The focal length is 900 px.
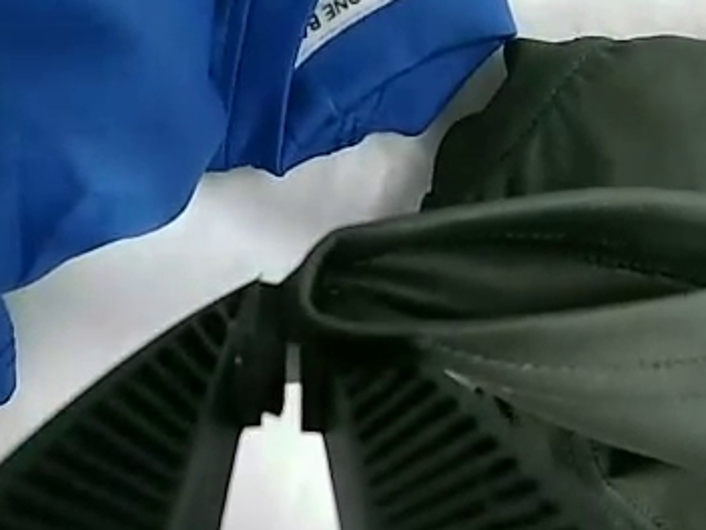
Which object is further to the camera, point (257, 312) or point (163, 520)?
point (257, 312)

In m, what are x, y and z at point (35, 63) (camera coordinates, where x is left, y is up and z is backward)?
(0.059, 0.037, -0.165)

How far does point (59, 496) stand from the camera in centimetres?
9.2

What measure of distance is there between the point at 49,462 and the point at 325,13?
134 mm

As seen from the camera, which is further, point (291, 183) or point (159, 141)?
point (291, 183)

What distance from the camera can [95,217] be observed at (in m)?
0.17

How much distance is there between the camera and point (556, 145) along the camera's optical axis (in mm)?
212

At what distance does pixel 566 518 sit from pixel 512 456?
1.1cm

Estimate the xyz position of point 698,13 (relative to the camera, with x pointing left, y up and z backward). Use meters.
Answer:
(-0.085, 0.061, -0.219)

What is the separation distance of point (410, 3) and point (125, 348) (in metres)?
0.12

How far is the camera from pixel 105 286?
247 millimetres

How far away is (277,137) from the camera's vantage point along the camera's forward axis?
20.8 centimetres

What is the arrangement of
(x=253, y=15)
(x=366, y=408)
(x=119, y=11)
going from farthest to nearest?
(x=253, y=15), (x=119, y=11), (x=366, y=408)

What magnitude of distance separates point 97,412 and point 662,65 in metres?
0.16

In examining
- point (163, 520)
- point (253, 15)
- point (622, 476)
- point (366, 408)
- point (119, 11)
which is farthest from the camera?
point (622, 476)

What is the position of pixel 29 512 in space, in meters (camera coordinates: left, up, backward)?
(0.031, -0.024, -0.090)

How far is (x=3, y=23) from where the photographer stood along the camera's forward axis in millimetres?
164

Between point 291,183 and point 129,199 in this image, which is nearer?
point 129,199

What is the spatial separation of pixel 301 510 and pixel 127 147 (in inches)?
5.22

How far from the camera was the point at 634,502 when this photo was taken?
0.808 ft

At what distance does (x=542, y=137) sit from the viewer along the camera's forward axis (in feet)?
0.69

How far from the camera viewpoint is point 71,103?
167 mm

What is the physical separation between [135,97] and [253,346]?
6.9cm
